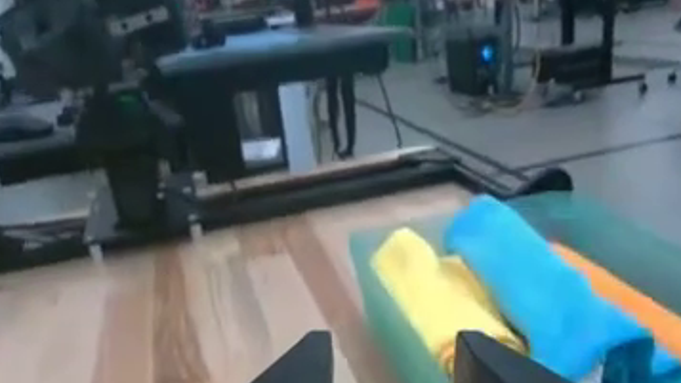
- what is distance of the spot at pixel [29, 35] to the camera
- 46.6cm
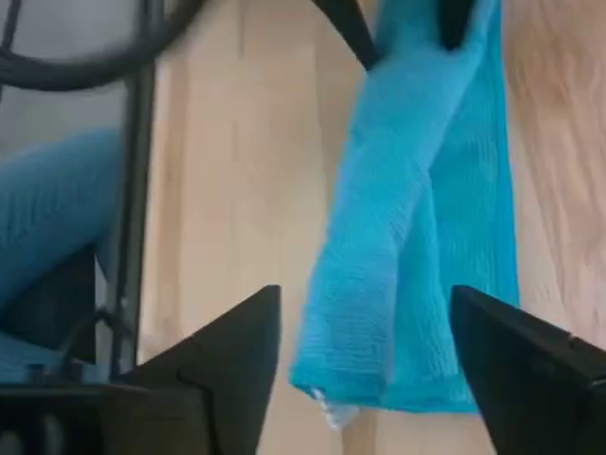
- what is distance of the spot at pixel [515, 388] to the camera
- 7.3cm
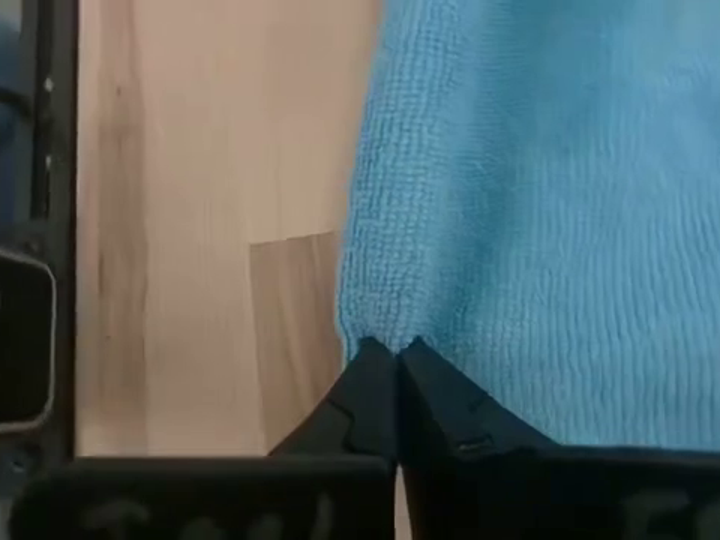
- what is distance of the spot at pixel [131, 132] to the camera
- 14.8cm
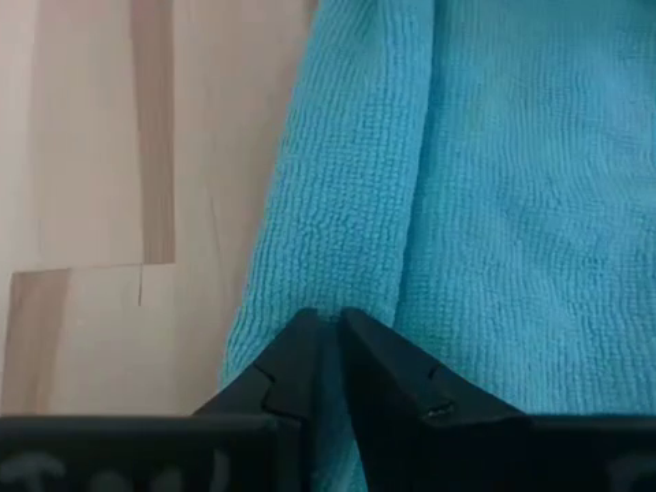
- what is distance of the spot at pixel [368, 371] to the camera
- 8.5cm
